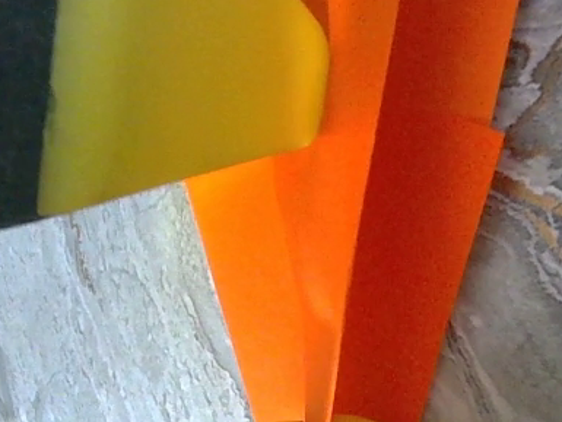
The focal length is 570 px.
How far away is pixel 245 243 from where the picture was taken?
0.11m

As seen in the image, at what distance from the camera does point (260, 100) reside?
6.7 cm

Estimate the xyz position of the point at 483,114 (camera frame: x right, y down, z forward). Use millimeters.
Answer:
(27, -13, 74)

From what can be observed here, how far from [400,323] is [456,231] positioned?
0.053 feet

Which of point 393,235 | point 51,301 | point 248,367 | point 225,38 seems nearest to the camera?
point 225,38

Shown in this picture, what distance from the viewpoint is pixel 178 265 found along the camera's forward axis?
0.13 m

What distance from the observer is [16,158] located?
1.89 inches

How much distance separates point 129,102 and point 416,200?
4.4cm

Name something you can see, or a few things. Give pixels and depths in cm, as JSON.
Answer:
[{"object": "paper plane", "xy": [429, 173], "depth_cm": 7.8}]

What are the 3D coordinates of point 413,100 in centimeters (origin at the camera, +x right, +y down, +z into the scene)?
(1.9, -1.5, 7.9)

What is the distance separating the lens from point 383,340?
0.276ft

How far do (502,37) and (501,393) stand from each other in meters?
0.05

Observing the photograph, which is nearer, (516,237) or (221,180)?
(516,237)

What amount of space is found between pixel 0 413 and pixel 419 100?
227mm

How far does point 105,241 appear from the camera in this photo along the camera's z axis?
160mm

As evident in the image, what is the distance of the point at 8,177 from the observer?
4.8 cm

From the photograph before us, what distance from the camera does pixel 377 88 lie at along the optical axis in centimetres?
8.2

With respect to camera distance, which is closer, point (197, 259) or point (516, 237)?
point (516, 237)
